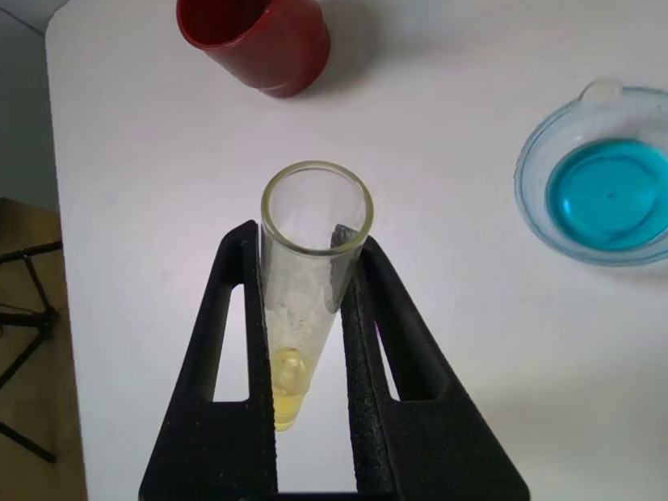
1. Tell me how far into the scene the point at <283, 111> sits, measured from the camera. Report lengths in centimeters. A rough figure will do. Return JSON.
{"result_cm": 41}
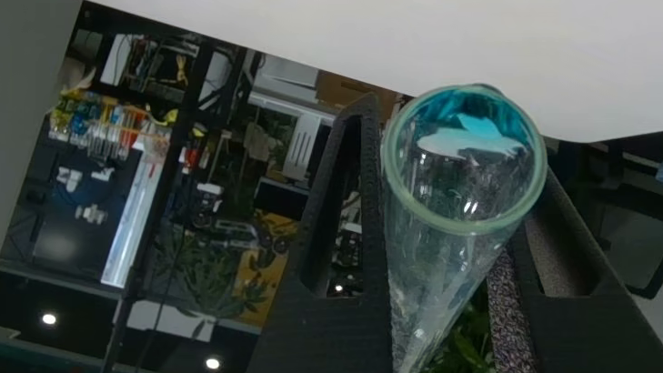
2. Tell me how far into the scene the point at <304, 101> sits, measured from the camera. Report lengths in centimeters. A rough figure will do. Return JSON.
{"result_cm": 293}
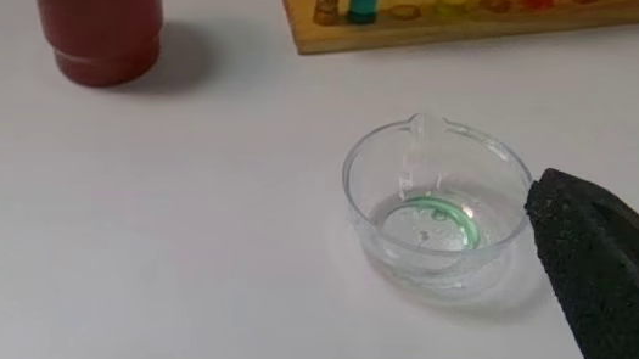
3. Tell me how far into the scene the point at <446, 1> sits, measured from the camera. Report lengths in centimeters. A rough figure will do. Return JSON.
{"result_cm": 55}
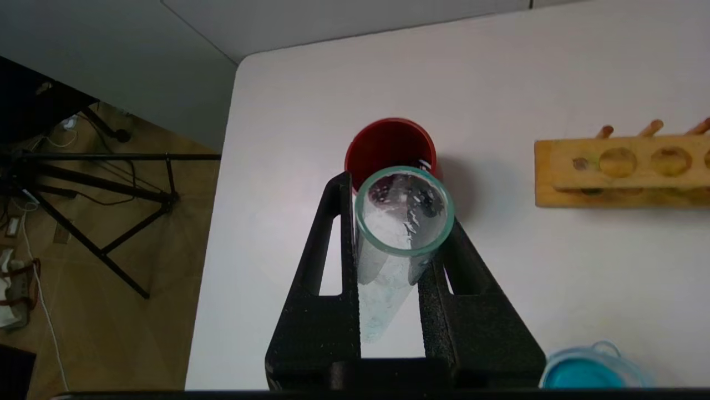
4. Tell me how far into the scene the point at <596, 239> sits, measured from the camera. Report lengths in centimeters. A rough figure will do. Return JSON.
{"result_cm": 32}
